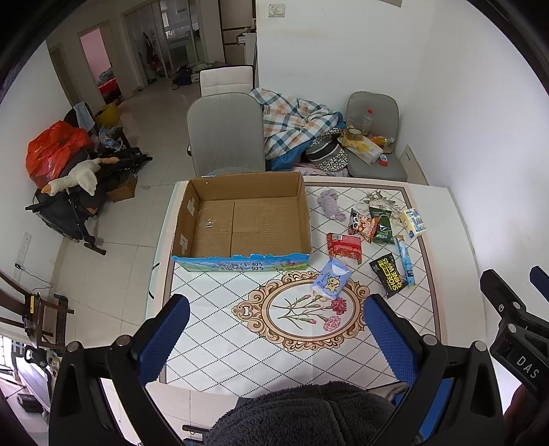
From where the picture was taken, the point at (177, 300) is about 10.0 cm away.
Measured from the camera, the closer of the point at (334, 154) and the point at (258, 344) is the point at (258, 344).
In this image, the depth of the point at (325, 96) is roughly 111.8 cm.
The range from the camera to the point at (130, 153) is 156.9 cm.
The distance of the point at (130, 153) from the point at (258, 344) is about 204.7 cm.
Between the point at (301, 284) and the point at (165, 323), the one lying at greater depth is the point at (301, 284).
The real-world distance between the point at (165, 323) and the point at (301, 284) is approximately 48.6 cm.
